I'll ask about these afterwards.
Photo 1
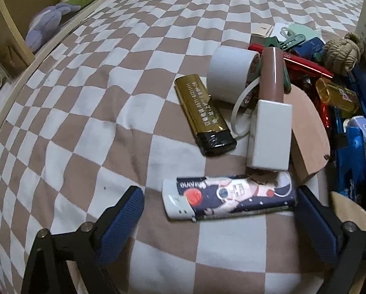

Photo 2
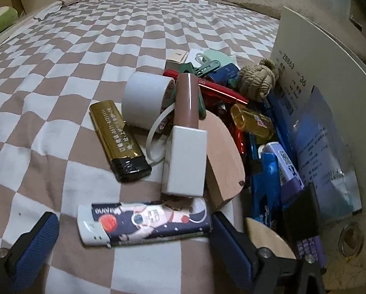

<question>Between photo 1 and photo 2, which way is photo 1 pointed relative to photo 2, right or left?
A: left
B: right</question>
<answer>A</answer>
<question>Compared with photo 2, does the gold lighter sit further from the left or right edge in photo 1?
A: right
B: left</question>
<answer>B</answer>
